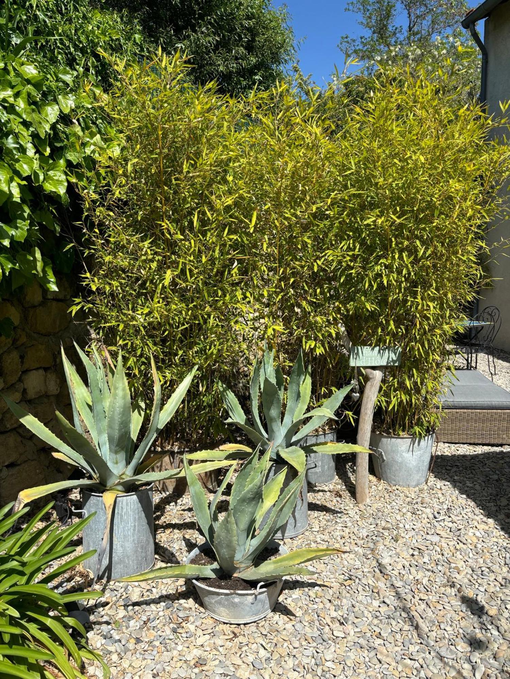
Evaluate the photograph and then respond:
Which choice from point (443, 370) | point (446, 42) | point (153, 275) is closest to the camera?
point (153, 275)

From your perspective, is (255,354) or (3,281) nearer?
(3,281)

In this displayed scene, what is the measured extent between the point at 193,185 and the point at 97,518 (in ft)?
5.50

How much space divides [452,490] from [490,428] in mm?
568

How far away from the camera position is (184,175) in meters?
2.66

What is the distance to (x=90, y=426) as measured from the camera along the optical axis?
7.69 feet

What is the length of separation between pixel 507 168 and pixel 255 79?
631 cm

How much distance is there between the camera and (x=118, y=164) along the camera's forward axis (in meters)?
2.77

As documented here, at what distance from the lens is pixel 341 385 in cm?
370

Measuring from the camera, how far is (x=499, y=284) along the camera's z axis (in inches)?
312

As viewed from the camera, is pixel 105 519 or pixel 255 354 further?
pixel 255 354

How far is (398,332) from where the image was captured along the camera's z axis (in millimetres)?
3037

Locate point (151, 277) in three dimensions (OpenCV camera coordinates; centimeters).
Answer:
(-54, -32, 274)

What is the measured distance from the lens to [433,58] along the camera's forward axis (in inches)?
439

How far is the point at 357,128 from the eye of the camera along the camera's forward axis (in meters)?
3.01

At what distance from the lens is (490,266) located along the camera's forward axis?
26.5 feet

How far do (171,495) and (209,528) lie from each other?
3.60 ft

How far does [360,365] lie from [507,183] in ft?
19.9

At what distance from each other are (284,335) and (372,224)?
792mm

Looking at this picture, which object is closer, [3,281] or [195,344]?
[3,281]

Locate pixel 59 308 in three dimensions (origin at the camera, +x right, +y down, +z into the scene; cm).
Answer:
(-112, -18, 301)

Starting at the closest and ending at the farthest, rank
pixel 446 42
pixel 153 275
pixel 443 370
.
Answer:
pixel 153 275 < pixel 443 370 < pixel 446 42

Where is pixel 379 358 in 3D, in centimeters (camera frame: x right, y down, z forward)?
(70, 11, 293)
